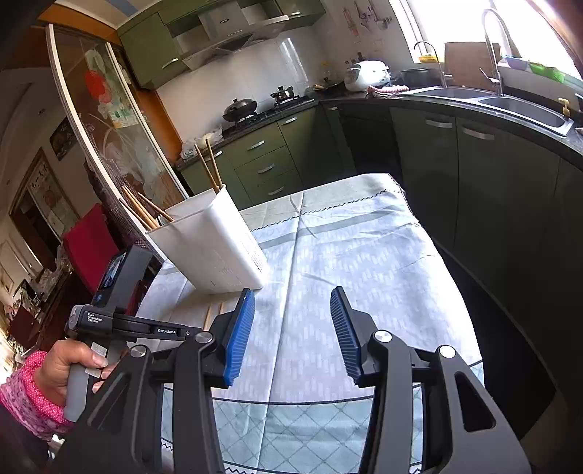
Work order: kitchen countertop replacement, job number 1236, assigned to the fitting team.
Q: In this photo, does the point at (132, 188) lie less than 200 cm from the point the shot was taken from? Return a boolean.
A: True
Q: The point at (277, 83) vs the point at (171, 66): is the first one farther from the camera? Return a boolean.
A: True
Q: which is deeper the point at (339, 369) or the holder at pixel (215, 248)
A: The holder at pixel (215, 248).
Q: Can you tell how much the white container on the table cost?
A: No, I can't tell its price from the picture.
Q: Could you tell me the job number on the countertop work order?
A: Job number 1236.
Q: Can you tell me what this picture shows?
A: It shows a kitchen with a cloth-covered table where a white container with thin sticks in it is tipped at an angle, and a hand holding a black device at the left.
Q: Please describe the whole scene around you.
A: I'm looking at a kitchen with green and dark cabinets, a dark countertop, a stove under a range hood, and a sink by a bright window. In front of me is a table covered with a pale cloth, with a tilted white container holding thin sticks. My dark gripper fingers with blue inner pads are at the bottom, and a person's hand grips a black device on the left.
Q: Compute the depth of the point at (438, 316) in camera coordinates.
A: 20.2 cm.
